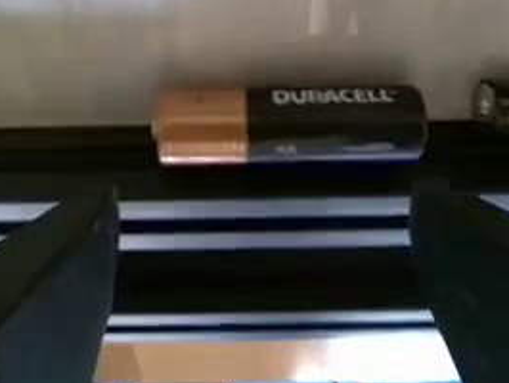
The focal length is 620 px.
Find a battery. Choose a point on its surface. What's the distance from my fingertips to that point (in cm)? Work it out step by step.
Where the fingertips would meet: at (265, 217), depth ≈ 10.9 cm
Battery: at (240, 123), depth ≈ 10.8 cm
Forward = object depth − fingertip depth = 10.8 − 10.9 = -0.1 cm
Right of the fingertips ≈ -0.5 cm
Down from the fingertips ≈ -1.7 cm
Total distance = √(forward² + right² + down²) = √((-0.1)² + (-0.5)² + (-1.7)²) = 1.8 cm
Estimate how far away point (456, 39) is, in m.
0.108
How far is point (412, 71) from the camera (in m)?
0.114
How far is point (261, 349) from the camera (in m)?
0.219
